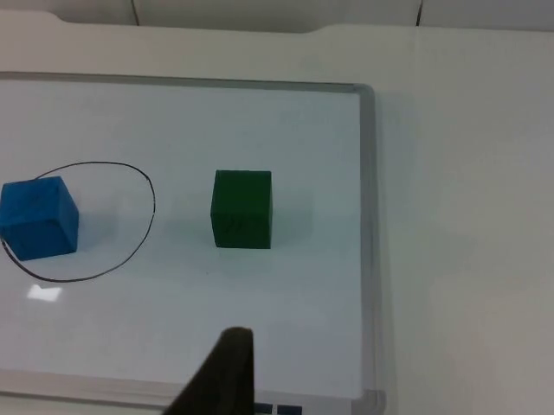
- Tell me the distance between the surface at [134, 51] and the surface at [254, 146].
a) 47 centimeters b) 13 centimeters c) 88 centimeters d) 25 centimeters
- d)
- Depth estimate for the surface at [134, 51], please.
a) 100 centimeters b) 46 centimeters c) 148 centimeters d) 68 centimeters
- d)
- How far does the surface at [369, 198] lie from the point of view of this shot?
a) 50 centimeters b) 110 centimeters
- a)
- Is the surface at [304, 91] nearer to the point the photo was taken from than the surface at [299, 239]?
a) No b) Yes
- a)
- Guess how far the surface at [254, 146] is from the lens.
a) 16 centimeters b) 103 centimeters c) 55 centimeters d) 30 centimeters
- c)
